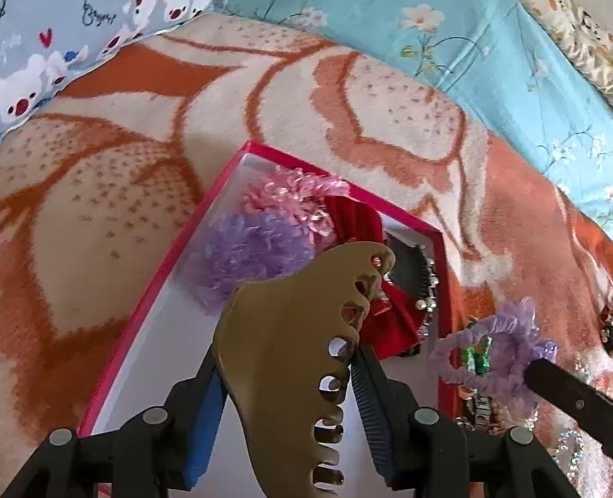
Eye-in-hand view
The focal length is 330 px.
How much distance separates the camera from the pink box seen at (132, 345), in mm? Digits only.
159
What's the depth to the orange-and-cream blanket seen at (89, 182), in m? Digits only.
0.227
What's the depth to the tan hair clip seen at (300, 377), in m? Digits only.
0.100
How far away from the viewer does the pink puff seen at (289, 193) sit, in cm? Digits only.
25.8
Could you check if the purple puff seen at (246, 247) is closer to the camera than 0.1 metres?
No.
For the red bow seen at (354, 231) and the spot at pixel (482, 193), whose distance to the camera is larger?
spot at pixel (482, 193)
